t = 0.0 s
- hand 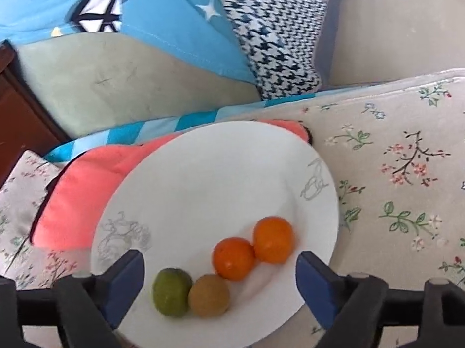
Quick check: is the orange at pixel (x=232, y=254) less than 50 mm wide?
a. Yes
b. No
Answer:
a
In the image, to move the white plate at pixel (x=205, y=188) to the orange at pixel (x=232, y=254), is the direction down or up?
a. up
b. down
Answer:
b
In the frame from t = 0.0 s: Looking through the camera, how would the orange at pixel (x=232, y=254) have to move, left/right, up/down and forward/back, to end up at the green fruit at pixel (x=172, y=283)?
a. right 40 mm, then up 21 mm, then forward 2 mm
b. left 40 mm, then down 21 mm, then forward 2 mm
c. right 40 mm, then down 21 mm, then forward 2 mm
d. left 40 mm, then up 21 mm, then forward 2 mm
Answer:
b
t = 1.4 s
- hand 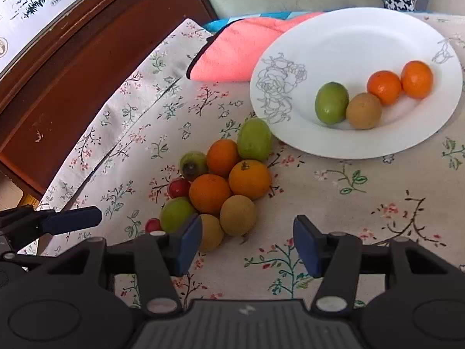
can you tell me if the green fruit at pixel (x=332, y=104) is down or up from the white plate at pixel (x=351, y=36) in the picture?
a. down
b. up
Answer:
a
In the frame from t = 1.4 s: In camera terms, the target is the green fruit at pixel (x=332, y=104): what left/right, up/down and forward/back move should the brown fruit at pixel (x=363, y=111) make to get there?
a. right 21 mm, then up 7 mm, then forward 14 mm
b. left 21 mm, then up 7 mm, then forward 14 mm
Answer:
b
